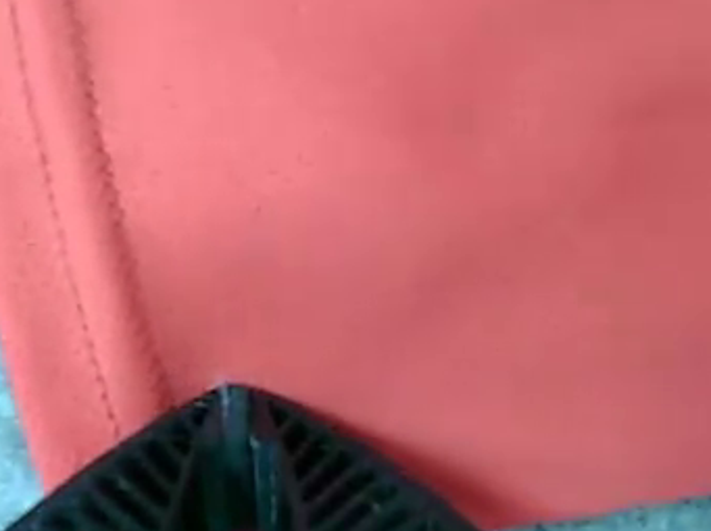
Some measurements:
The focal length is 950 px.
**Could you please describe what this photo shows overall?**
A coral-red piece of fabric with lines of stitching along its left side fills most of the view. It lies on a mottled blue-grey surface that shows at the lower corners. A dark, ribbed gripper pokes in from the bottom edge.

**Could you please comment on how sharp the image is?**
The image is rather soft and slightly blurry, with little fine detail.

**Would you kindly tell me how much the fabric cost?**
I'm sorry, but the photo can't tell me its price.

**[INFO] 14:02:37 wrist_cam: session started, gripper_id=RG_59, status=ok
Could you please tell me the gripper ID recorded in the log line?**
It is RG_59.

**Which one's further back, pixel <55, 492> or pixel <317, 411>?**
pixel <317, 411>

